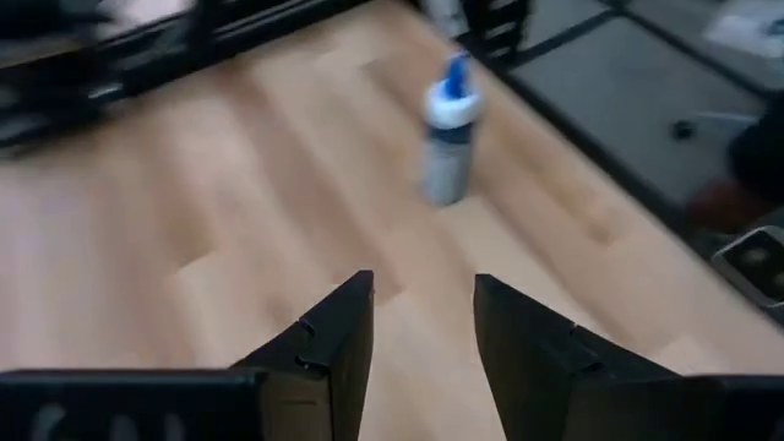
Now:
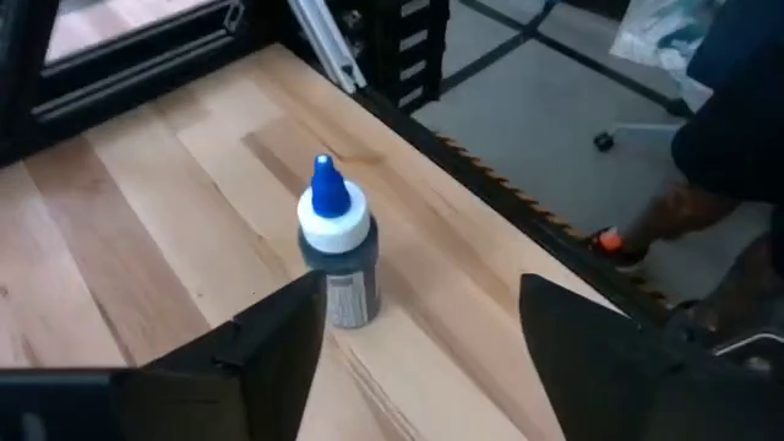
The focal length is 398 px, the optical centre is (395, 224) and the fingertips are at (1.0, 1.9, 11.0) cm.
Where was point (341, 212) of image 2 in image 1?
[461, 96]
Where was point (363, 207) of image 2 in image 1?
[474, 96]
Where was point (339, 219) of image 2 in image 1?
[460, 102]
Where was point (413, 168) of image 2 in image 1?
[500, 101]
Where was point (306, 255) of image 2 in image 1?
[425, 137]
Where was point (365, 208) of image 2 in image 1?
[478, 98]
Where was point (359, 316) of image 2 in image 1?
[452, 193]
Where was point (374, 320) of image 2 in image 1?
[459, 202]
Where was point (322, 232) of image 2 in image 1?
[448, 108]
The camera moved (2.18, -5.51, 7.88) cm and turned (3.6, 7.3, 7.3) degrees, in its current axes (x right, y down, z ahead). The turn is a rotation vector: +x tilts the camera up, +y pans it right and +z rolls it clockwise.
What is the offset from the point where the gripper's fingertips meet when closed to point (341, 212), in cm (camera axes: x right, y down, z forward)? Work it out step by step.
In image 1: (461, 96)
Lens distortion: small
With the camera's turn undone = (461, 96) rotated by (-3.6, -7.3, -7.3) degrees = (394, 120)
Shift in y = 120 − 212 = -92 px
Pixels from centre = 120 − 224 = -104 px
Depth = (focal length × move down − pixels from centre × move ahead) ÷ shift = (398 × (-5.51) − (-104) × 7.88) ÷ (-92) = (-2192.98 − (-819.52)) ÷ (-92) = -1373.46 ÷ (-92) = 14.9 cm
Right of the camera = (x − centre x) × depth ÷ focal length = (341 − 395) × 14.9 ÷ 398 = -2.0 cm
Down from the camera = (y − centre y) × depth ÷ focal length = (212 − 224) × 14.9 ÷ 398 = -0.4 cm
From the fingertips = (right, down, depth) − fingertips = (-2.0, -0.4, 14.9) − (1.0, 1.9, 11.0) = (-3.0, -2.3, 3.9) cm
Would the fingertips close on that exact spot? no
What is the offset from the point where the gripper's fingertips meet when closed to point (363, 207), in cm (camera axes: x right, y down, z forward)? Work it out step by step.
In image 1: (474, 96)
Lens distortion: small
With the camera's turn undone = (474, 96) rotated by (-3.6, -7.3, -7.3) degrees = (407, 119)
Shift in y = 119 − 207 = -88 px
Pixels from centre = 119 − 224 = -105 px
Depth = (focal length × move down − pixels from centre × move ahead) ÷ shift = (398 × (-5.51) − (-105) × 7.88) ÷ (-88) = (-2192.98 − (-827.4)) ÷ (-88) = -1365.58 ÷ (-88) = 15.5 cm
Right of the camera = (x − centre x) × depth ÷ focal length = (363 − 395) × 15.5 ÷ 398 = -1.2 cm
Down from the camera = (y − centre y) × depth ÷ focal length = (207 − 224) × 15.5 ÷ 398 = -0.7 cm
From the fingertips = (right, down, depth) − fingertips = (-1.2, -0.7, 15.5) − (1.0, 1.9, 11.0) = (-2.2, -2.6, 4.5) cm
Would the fingertips close on that exact spot? no
